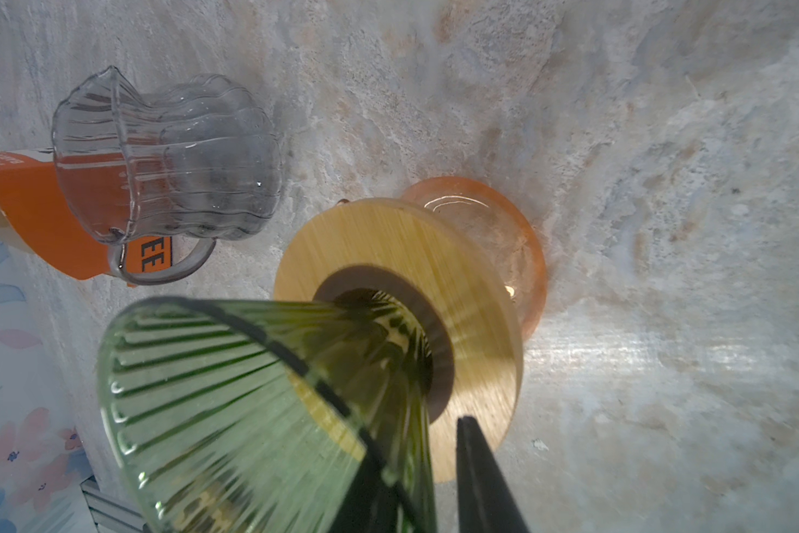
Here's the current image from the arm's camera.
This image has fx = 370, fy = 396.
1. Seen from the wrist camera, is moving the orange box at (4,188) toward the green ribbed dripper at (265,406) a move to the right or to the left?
right
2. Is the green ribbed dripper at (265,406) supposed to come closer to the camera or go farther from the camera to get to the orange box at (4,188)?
farther
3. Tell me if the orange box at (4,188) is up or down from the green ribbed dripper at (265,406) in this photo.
up
